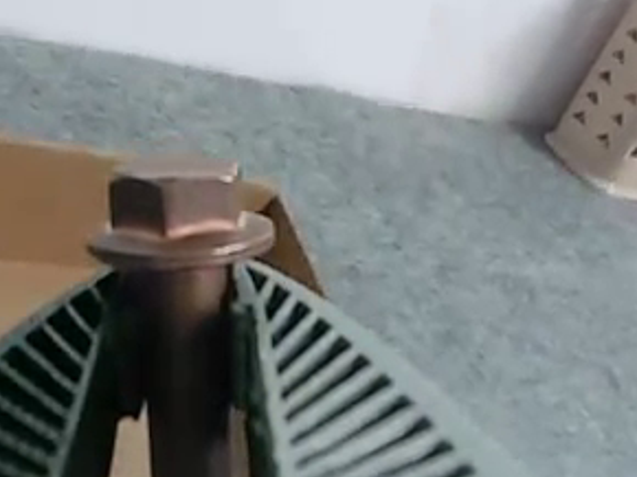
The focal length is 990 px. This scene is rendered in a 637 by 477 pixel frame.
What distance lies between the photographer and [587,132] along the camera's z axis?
2.186ft

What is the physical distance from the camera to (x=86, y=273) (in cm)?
36.7

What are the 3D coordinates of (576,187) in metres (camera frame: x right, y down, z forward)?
(0.162, -0.033, 0.652)

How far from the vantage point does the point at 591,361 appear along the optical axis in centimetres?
49.2

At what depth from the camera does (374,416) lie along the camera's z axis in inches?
3.74

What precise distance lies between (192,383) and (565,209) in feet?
1.745

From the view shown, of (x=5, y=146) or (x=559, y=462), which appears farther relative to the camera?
(x=559, y=462)

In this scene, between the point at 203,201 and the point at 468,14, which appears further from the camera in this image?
the point at 468,14

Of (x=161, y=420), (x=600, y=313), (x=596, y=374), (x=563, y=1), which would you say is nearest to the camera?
(x=161, y=420)

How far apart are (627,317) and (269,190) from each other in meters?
0.252

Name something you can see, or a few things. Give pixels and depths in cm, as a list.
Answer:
- copper bolt [190,361]: 11.2 cm

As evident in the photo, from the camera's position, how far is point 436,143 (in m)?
0.611

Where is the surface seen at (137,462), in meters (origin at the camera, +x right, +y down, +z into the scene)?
(-0.056, 0.068, 0.307)

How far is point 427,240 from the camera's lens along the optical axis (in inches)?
20.13

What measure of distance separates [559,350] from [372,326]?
0.343ft

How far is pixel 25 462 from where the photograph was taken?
0.311 feet

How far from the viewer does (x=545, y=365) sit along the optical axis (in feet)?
1.541

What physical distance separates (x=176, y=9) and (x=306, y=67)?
0.315 feet
